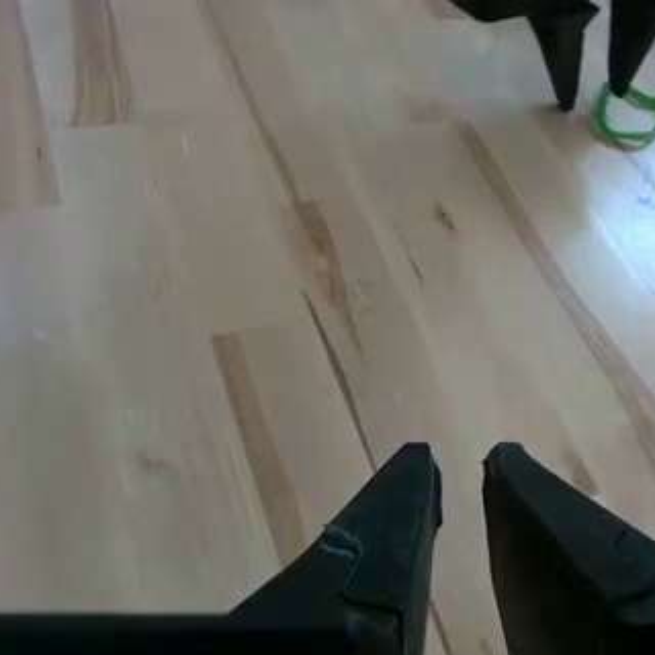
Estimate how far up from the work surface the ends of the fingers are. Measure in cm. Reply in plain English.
I'd estimate 13.6 cm.

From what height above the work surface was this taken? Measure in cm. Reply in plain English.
It's 23.3 cm up.

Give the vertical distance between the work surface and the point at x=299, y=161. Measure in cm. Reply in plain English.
It's 0.0 cm up.

